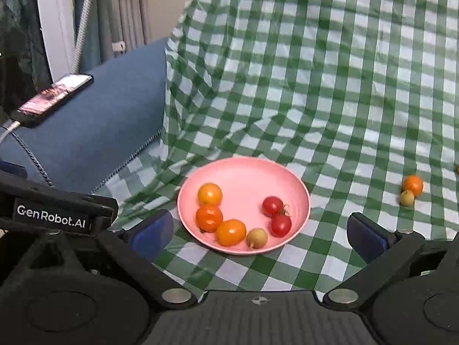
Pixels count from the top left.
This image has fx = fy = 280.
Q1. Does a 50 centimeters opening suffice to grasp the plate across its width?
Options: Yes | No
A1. Yes

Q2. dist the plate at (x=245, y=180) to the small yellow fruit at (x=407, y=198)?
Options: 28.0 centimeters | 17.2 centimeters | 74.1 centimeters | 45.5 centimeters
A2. 28.0 centimeters

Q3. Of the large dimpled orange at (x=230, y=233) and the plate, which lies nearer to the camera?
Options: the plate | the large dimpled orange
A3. the large dimpled orange

